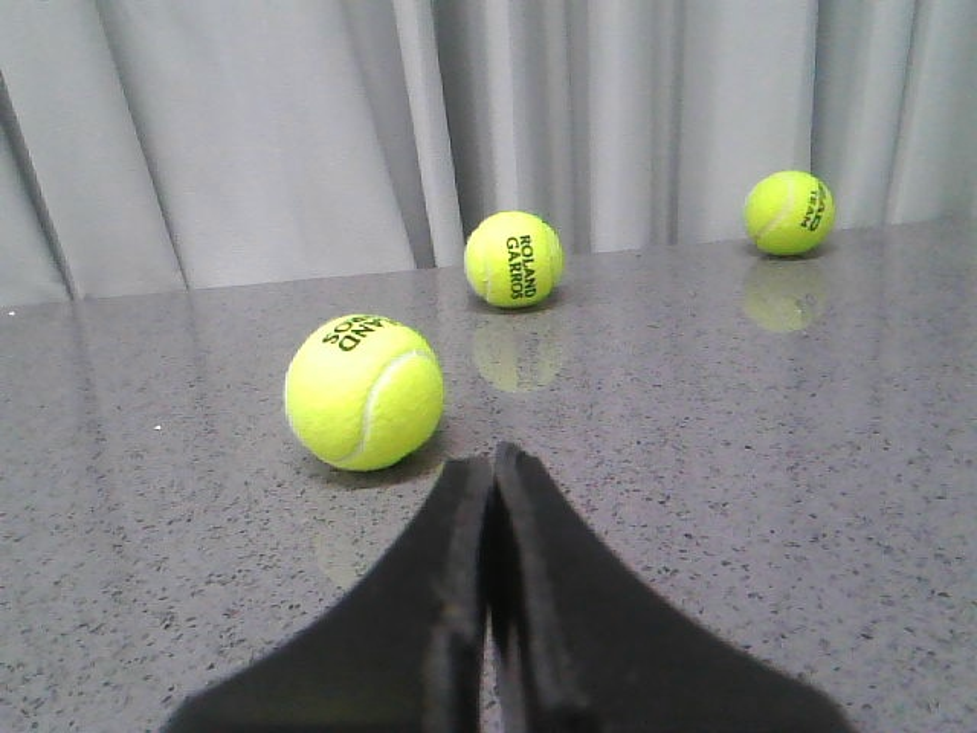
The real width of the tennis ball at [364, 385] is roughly 0.067 m.
